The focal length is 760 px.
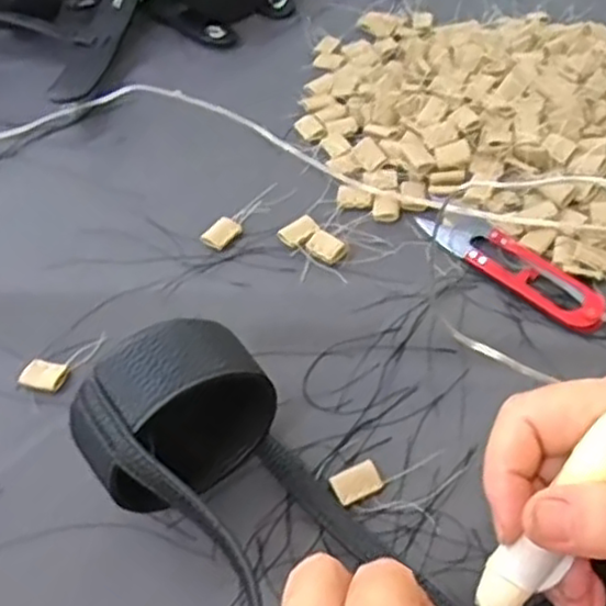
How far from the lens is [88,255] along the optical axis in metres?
0.43

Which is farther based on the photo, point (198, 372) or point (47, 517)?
point (47, 517)

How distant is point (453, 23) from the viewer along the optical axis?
0.53m

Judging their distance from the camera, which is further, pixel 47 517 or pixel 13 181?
pixel 13 181

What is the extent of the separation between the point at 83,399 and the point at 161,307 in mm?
108

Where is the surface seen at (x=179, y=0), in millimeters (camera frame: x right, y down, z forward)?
(-87, -216, 563)

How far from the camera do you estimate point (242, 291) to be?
39.0 centimetres

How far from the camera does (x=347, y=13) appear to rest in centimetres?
57.3

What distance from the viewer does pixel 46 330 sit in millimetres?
398

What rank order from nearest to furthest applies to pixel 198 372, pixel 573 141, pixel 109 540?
1. pixel 198 372
2. pixel 109 540
3. pixel 573 141

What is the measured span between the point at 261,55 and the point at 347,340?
0.885ft

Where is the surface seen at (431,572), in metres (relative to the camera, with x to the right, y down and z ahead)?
(0.050, 0.106, 0.289)

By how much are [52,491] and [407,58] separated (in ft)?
1.15

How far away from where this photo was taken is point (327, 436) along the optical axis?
1.115ft

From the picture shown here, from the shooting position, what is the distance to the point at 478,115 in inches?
17.32

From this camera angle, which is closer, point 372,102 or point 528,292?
point 528,292

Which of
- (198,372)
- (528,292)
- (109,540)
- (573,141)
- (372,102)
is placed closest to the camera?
(198,372)

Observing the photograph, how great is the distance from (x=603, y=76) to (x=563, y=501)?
0.31 metres

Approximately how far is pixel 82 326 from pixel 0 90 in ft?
0.78

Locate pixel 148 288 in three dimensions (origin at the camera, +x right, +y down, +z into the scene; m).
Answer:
(-0.079, -0.007, 0.401)

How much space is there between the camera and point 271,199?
0.45 metres

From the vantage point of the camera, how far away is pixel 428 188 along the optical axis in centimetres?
42.4

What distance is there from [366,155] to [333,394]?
16.3 cm
